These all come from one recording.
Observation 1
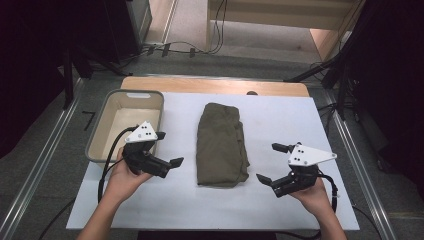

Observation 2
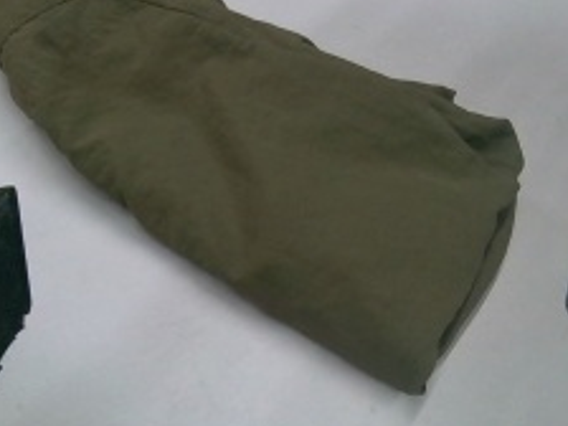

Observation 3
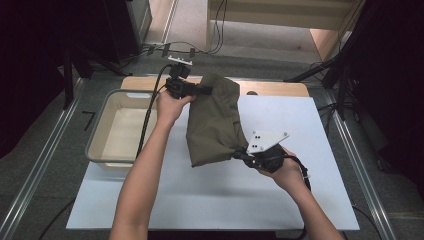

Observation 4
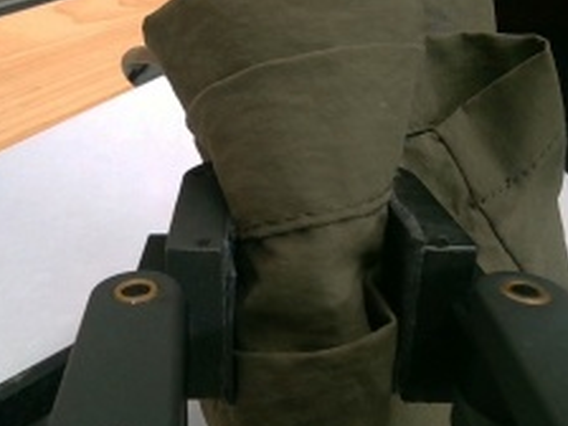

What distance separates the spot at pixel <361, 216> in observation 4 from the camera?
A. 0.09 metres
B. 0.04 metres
A. 0.09 metres
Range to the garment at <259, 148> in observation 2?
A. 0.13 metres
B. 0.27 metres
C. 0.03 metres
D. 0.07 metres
B. 0.27 metres
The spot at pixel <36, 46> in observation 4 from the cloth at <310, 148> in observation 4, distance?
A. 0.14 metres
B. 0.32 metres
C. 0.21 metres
B. 0.32 metres
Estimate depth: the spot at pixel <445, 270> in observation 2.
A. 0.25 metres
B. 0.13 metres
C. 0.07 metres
A. 0.25 metres
